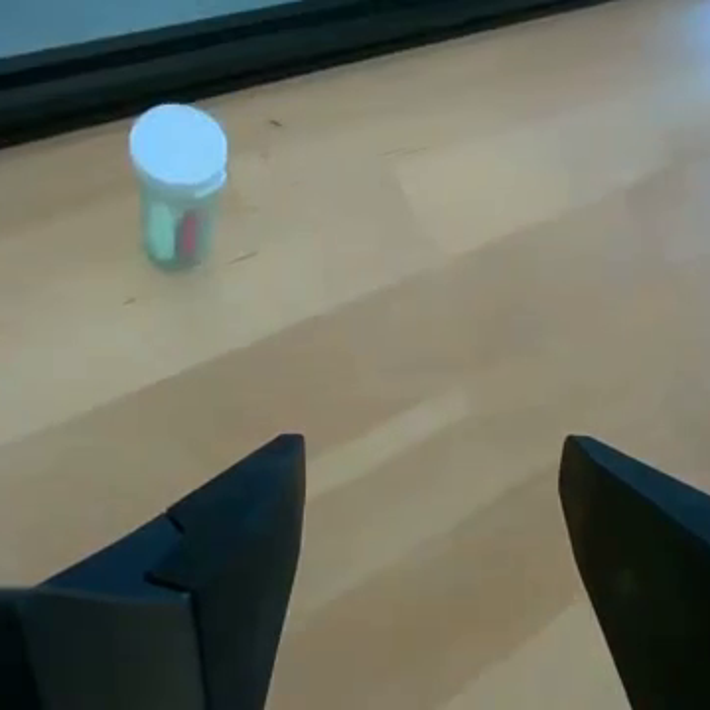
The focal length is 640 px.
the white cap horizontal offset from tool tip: 0.066 metres left.
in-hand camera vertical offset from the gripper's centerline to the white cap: 0.052 metres up.
